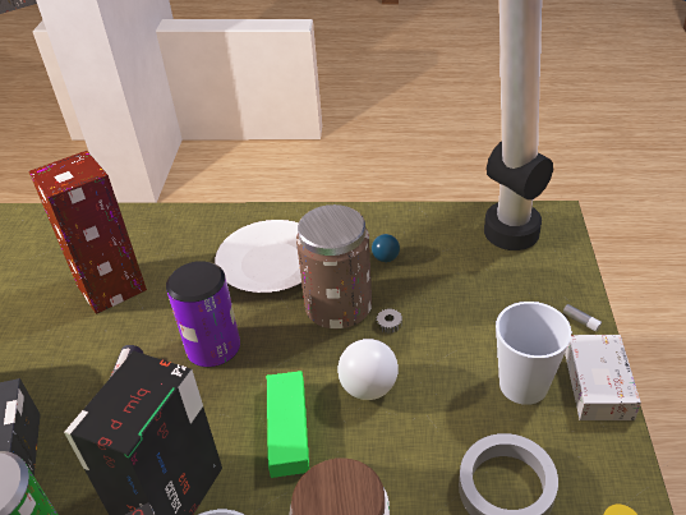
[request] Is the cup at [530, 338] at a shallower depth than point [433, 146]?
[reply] yes
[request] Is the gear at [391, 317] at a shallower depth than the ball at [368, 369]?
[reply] no
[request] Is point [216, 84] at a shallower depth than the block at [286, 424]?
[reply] no
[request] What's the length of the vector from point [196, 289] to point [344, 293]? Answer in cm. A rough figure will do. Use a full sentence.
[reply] The vector from point [196, 289] to point [344, 293] has a length of 18 cm.
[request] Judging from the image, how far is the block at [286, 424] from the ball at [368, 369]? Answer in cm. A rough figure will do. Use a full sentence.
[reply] In the real scene, the block at [286, 424] and the ball at [368, 369] are separated by 11 cm, point to point.
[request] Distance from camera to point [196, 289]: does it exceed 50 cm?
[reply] yes
